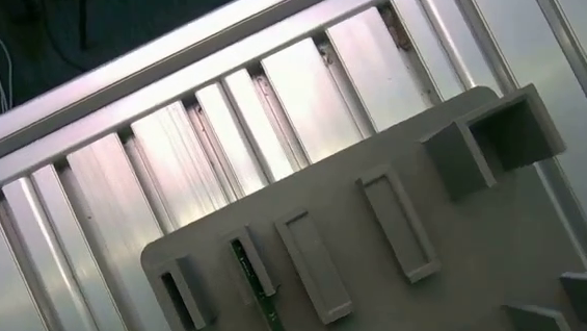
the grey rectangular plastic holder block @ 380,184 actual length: 5.8cm.
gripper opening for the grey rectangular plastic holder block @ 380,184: 1.8cm.
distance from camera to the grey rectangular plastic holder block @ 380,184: 20.5cm.
